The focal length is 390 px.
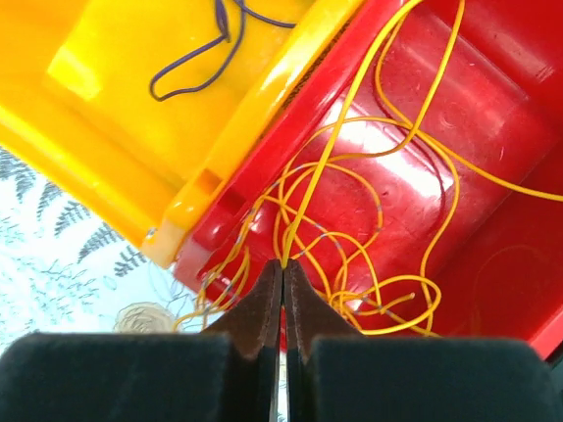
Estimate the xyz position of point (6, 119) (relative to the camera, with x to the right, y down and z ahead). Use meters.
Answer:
(-0.111, -0.037, 0.156)

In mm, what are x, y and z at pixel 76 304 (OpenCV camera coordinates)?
(-116, 52, 216)

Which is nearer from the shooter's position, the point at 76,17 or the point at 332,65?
the point at 332,65

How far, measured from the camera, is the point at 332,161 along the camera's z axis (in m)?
0.190

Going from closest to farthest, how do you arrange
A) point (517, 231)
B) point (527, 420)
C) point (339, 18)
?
point (527, 420)
point (339, 18)
point (517, 231)

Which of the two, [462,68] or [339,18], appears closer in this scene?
[339,18]

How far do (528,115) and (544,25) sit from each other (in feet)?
0.195

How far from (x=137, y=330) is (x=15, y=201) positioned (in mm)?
96

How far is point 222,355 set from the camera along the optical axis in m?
0.035

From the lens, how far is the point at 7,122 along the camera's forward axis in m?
0.157

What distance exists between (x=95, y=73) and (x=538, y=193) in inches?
8.27

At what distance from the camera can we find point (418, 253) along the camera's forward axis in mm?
197

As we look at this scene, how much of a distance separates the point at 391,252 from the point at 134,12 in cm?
17.2

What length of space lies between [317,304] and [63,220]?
0.556ft

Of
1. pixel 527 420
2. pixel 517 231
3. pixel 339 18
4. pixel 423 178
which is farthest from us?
pixel 423 178

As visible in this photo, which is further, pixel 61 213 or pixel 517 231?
pixel 61 213

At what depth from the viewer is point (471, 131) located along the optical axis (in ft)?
0.610

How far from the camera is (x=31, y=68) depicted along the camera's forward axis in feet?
0.595

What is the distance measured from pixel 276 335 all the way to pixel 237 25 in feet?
0.506

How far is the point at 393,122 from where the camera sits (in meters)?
0.185

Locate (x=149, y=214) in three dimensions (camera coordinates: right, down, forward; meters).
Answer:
(-0.055, 0.002, 0.161)

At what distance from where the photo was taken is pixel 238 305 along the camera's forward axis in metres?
0.096

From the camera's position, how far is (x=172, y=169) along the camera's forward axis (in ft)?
0.644
